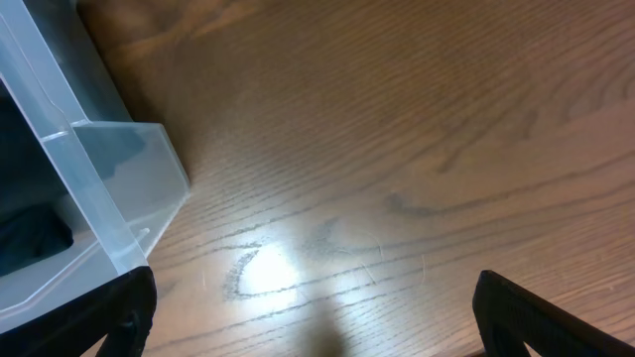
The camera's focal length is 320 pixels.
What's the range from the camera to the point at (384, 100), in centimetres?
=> 26.3 cm.
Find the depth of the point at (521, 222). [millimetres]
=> It's roughly 295 mm from the lens.
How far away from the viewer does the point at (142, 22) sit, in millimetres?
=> That's 242 mm.
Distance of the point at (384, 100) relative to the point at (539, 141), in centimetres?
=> ~14.2 cm
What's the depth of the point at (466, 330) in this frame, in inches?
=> Maybe 12.7 in.
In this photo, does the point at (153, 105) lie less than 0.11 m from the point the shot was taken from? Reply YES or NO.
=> NO.
